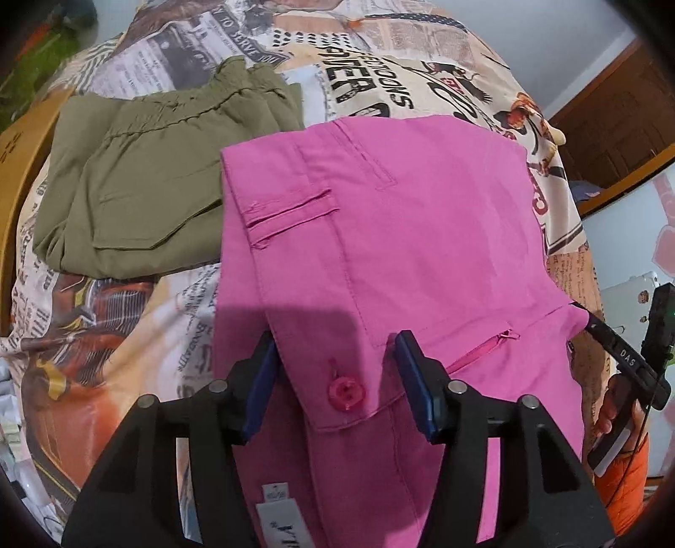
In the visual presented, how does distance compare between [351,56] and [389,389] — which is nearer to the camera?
[389,389]

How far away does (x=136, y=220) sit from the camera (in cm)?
14.2

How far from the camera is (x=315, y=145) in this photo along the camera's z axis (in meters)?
0.14

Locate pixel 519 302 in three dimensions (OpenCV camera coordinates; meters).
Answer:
(0.129, 0.022, 0.152)

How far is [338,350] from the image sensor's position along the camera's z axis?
0.361 ft

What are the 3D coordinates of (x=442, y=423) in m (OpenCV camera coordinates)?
(0.031, 0.045, 0.063)

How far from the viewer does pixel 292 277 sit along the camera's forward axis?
0.12 meters

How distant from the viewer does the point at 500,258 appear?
0.16 meters

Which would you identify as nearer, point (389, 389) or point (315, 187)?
point (389, 389)

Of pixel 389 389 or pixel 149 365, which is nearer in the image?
pixel 389 389

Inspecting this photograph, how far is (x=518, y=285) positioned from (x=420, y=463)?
14.1 cm

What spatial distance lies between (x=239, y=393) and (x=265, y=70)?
0.857 ft

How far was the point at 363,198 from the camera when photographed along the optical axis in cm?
13.6

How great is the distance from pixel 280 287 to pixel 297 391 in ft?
0.15

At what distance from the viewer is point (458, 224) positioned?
0.483 feet

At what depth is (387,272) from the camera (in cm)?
12.7

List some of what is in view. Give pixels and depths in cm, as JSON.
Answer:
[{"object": "newspaper-print bedspread", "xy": [127, 346], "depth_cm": 12.7}]

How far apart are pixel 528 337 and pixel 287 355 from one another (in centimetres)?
15.6
